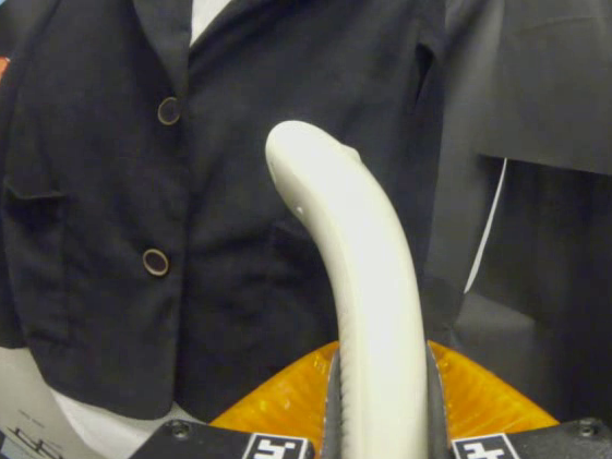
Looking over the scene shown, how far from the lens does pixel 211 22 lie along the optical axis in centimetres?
23.1

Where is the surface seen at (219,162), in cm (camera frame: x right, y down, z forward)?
(-6.8, -5.7, 26.2)

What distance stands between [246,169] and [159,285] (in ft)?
0.419

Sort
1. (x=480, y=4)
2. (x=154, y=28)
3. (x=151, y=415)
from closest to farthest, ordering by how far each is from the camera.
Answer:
(x=154, y=28) → (x=151, y=415) → (x=480, y=4)

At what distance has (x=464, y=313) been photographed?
88.4 centimetres

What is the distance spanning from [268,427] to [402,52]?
12.60 inches

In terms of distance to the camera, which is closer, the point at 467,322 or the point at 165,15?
the point at 165,15

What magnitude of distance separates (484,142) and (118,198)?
2.567ft

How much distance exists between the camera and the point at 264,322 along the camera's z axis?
294mm

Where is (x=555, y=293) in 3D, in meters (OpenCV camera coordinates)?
(0.517, 0.172, 0.598)

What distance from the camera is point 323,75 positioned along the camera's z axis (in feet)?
0.849

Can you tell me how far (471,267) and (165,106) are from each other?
2.864ft

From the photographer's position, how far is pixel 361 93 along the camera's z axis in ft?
0.881

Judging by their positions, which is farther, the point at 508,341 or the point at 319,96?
the point at 508,341

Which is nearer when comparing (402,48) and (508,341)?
(402,48)

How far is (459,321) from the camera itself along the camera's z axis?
0.894 metres

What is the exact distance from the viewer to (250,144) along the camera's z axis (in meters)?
0.263

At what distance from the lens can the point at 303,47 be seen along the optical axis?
25.0cm

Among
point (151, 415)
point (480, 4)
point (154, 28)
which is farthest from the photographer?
point (480, 4)

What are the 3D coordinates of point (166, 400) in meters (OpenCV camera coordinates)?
(-0.146, 0.187, 0.280)

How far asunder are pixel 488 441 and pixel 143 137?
0.942 ft

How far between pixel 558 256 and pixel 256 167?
668 millimetres

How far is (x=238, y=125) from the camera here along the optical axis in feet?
0.849
